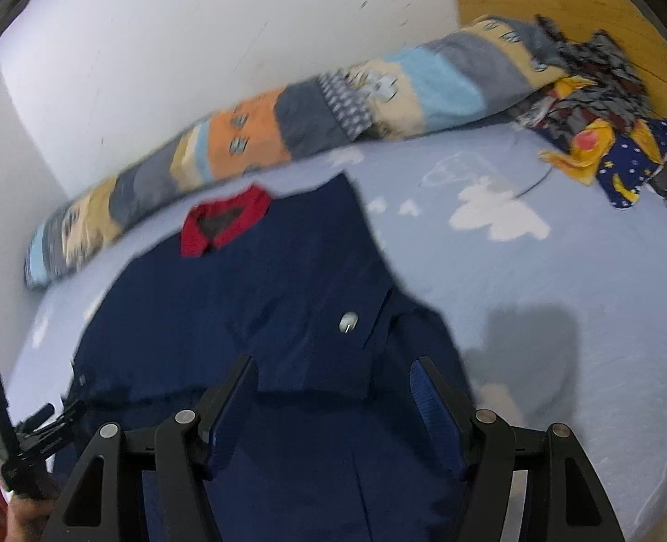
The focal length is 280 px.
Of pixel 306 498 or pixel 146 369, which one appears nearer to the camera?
pixel 306 498

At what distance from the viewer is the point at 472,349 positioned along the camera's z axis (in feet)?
0.669

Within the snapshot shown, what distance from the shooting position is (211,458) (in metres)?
0.058

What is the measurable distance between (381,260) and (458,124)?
0.364 m

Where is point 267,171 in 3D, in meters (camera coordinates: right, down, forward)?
(-0.129, -0.199, 0.530)

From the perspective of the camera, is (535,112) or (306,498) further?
(535,112)

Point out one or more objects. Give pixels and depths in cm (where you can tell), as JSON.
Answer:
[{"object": "sheet", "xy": [555, 270], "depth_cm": 22.2}, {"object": "wooden headboard", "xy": [577, 13]}, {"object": "cuff button", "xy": [348, 323], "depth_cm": 23.8}, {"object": "garment", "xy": [243, 293], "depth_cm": 30.6}]

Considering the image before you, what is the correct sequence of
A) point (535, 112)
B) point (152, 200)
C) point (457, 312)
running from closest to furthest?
point (457, 312) → point (535, 112) → point (152, 200)

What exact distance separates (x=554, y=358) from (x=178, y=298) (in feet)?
1.394

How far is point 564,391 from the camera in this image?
0.153 meters

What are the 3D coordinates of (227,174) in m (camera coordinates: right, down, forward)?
(-0.214, -0.199, 0.528)

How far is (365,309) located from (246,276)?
0.503 feet

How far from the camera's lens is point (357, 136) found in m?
0.482

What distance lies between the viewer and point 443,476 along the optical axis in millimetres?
141

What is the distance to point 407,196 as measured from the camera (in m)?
0.355

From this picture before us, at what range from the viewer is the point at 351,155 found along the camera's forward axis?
47.9 cm

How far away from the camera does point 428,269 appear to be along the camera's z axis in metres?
0.268

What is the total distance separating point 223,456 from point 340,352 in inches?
6.67
